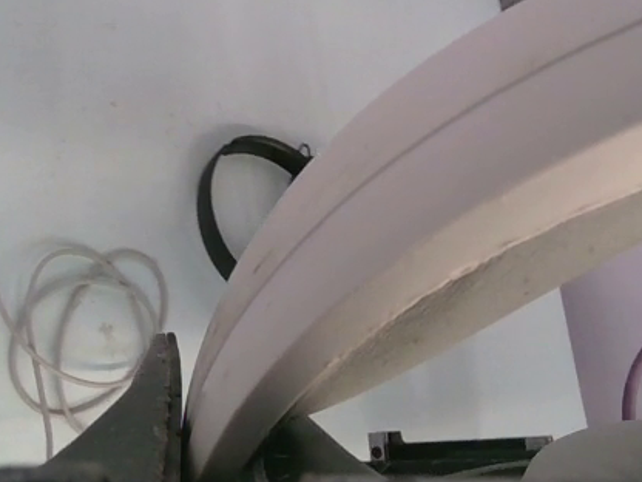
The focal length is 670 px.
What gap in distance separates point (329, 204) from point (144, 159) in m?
0.487

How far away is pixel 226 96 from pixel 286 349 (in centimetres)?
56.3

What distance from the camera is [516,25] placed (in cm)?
8.6

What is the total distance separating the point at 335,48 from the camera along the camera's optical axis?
0.722 meters

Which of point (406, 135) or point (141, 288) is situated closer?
point (406, 135)

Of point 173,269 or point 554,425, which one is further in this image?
point 554,425

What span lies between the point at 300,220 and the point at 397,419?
1.954ft

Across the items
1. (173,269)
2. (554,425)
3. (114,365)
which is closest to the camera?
(114,365)

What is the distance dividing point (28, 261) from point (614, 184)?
461 mm

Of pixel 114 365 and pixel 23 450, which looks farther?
pixel 114 365

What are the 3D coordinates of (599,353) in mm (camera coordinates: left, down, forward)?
(-346, 143, 888)

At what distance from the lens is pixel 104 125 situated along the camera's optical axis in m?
0.526

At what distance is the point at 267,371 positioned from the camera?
7.8 cm

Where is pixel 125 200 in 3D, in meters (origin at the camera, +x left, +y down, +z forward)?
(0.158, -0.033, 0.521)

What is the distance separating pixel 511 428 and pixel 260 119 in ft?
1.430

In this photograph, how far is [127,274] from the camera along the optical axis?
50.6cm

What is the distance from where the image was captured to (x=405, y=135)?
0.081m

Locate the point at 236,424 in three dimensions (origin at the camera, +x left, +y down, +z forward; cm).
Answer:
(1.1, 2.3, 8.2)

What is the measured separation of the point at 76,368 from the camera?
1.516 feet

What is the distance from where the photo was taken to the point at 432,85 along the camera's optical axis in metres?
0.086

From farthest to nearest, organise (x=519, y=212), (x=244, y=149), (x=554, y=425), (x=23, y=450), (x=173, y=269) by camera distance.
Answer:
(x=554, y=425) → (x=244, y=149) → (x=173, y=269) → (x=23, y=450) → (x=519, y=212)

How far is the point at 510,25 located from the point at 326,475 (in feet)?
0.193

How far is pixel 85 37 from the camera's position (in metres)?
0.534
